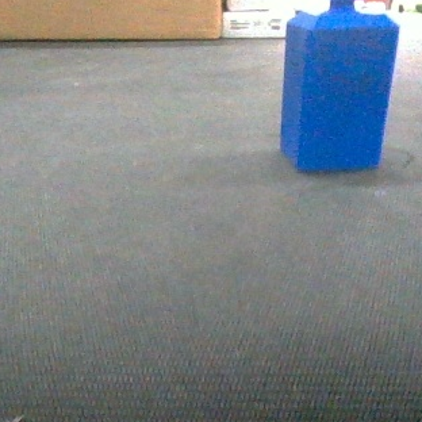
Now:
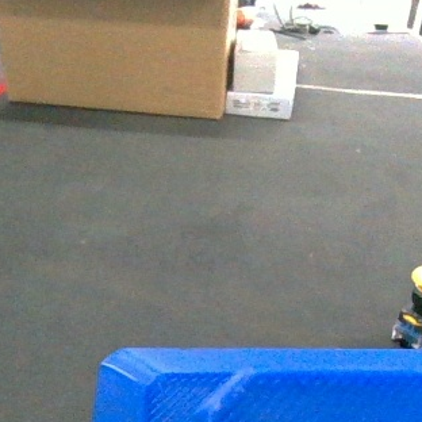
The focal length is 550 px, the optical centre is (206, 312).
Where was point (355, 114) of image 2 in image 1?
hidden
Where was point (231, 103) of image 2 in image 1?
[229, 24]
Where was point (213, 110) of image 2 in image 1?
[209, 28]
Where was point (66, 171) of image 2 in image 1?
[54, 62]
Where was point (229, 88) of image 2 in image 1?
[225, 8]
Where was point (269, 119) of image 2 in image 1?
[270, 38]
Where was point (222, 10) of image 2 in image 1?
out of view
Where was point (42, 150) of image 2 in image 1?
[26, 57]
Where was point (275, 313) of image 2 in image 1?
hidden
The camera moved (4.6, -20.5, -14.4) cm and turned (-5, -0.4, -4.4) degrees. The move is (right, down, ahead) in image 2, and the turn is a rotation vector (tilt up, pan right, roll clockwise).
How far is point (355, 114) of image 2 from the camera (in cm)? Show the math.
Match in image 1: hidden, so can't triangulate
Depth by eye ≈ 122.9 cm
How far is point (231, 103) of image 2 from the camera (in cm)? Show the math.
Match in image 1: (229, 24)
Lens distortion: small
Without the rotation = (229, 24) rotated by (5, 0.4, 4.4) degrees = (259, -37)
Parallax in y = -37 - 103 = -140 px
Pixels from centre = -37 - 312 = -349 px
Depth = (focal length · move down - pixels from centre · move ahead) / parallax = (550 · (-20.5) - (-349) · (-14.4)) / (-140) = (-11275 - 5025.6) / (-140) = -16300.6 / (-140) = 116.4 cm
